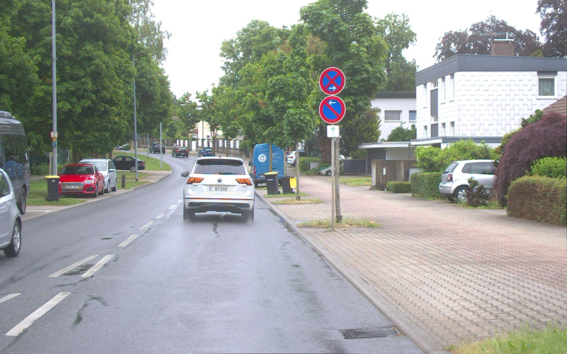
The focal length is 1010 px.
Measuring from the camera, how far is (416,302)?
10342 millimetres

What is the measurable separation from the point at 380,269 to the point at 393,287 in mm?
1981

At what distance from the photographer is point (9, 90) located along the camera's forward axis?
36049 mm

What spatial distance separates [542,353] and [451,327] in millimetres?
1669

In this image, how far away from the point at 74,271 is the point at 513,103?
46.2 meters

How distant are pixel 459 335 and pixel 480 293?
2295mm

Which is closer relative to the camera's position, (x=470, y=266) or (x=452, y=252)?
(x=470, y=266)

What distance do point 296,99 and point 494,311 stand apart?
2773 centimetres

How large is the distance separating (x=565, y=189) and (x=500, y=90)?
117 ft

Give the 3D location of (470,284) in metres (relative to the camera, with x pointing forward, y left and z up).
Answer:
(11.59, -2.16, -1.27)

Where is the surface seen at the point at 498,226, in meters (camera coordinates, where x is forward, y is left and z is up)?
(20.89, -4.48, -1.08)

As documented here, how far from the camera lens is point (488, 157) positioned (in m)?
33.3

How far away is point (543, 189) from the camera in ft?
77.9

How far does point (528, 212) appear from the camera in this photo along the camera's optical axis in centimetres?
2470

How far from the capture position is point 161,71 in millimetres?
75764

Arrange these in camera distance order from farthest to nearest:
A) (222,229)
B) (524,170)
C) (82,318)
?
(524,170), (222,229), (82,318)

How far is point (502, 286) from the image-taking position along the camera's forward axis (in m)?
11.3

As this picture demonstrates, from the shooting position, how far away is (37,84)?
36.0 metres

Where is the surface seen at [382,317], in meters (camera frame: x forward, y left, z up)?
(9.76, -0.98, -1.38)

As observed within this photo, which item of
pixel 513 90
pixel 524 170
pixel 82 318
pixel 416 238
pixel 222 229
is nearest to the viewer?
pixel 82 318

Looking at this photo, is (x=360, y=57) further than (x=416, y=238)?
Yes

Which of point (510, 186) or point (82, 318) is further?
point (510, 186)

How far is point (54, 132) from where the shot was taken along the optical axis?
43.2 m
